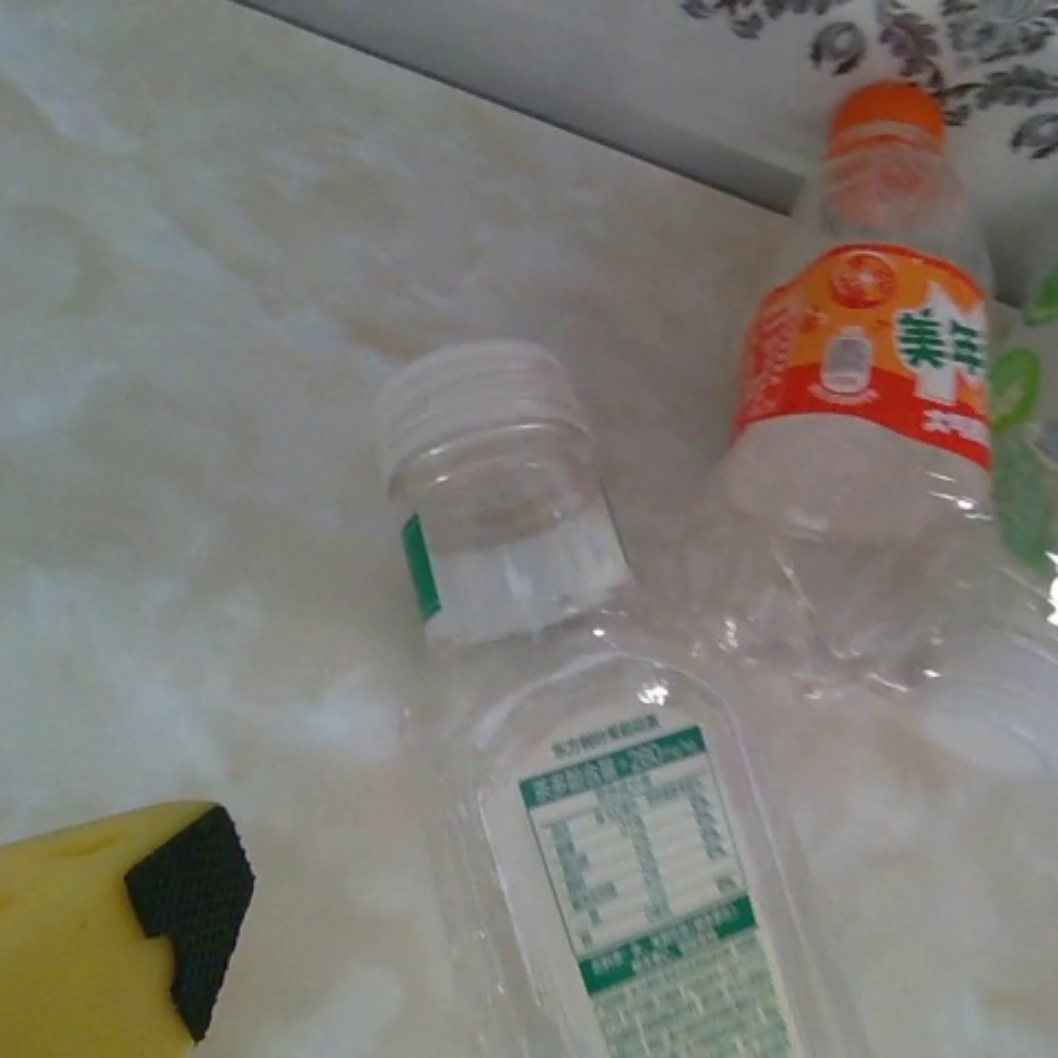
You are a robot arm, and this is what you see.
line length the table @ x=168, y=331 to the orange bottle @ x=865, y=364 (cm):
15.0
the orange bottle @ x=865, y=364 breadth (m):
0.052
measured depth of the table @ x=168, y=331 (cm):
18.9
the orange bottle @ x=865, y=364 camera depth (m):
0.169
